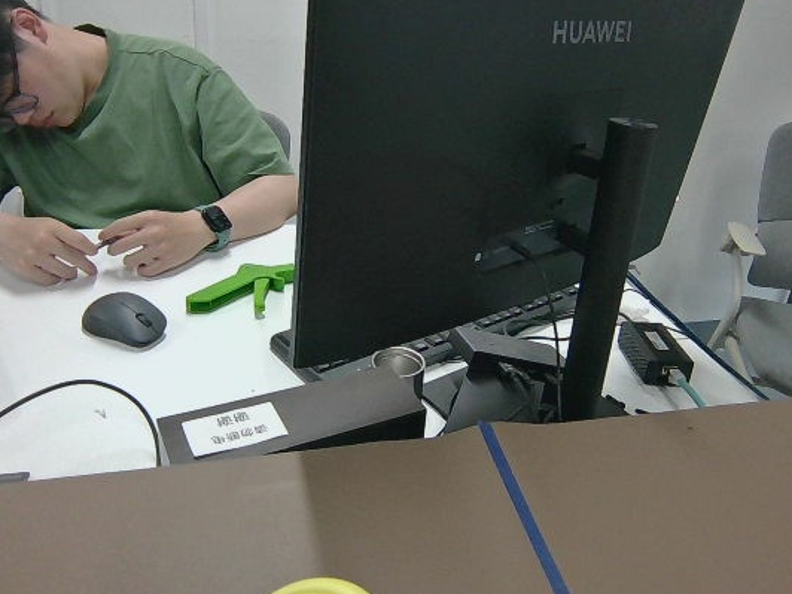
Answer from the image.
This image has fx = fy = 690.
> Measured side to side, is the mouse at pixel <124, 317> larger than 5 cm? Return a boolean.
True
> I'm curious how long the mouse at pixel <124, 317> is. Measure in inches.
Approx. 3.7 in
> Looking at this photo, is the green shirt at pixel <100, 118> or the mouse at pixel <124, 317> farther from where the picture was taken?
The green shirt
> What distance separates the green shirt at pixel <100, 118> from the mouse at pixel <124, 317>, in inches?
Approx. 19.3 in
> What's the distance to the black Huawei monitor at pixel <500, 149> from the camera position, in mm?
Approx. 573 mm
